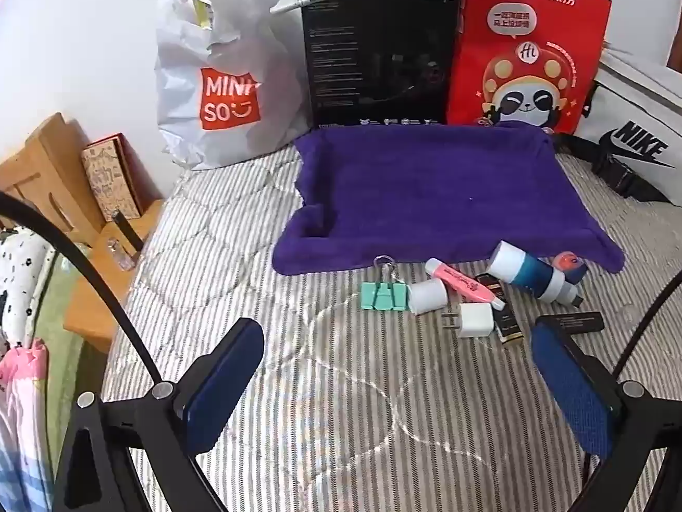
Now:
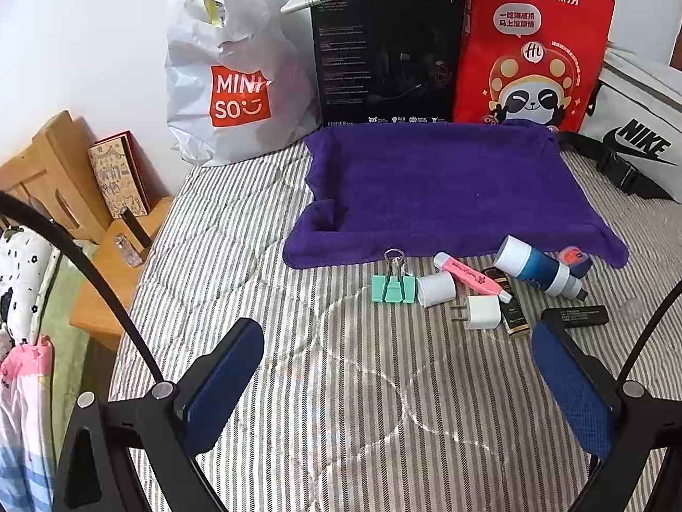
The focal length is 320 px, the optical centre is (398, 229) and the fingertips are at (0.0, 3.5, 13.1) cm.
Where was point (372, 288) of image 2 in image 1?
[362, 295]
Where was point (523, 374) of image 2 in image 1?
[516, 383]
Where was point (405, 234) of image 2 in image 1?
[396, 240]
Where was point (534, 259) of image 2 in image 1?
[528, 265]
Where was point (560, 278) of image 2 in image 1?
[555, 284]
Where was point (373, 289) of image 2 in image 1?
[363, 296]
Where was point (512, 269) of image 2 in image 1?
[506, 275]
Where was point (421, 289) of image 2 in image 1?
[412, 296]
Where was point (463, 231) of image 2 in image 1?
[456, 236]
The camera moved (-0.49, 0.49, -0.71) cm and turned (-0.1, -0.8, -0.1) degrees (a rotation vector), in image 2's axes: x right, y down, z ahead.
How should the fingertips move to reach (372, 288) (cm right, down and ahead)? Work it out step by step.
Match in image 1: (362, 295)
Lens distortion: small
With the camera's turn undone = (362, 295) rotated by (0.1, 0.8, 0.1) degrees = (366, 294)
Shift in x = 366 - 372 = -6 px, too small to triangulate
Depth by eye ~ 30.4 cm
Right of the camera = (x - centre x) * depth / focal length = (372 - 398) * 30.4 / 320 = -2.5 cm
Down from the camera = (y - centre y) * depth / focal length = (288 - 229) * 30.4 / 320 = 5.6 cm
Offset = (right, down, depth) - fingertips = (-2.5, 5.6, 30.4) - (0.0, 3.5, 13.1) = (-2.5, 2.1, 17.3) cm
Would the fingertips close on that exact spot? no
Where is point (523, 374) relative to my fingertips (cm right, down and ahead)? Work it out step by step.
Match in image 1: (516, 383)
Lens distortion: too large to triangulate
Depth by eye ~ 25.2 cm
Right of the camera ~ 11.3 cm
Down from the camera ~ 13.1 cm
Offset = (right, down, depth) - fingertips = (11.3, 13.1, 25.2) - (0.0, 3.5, 13.1) = (11.3, 9.6, 12.1) cm
Would the fingertips close on that exact spot? no
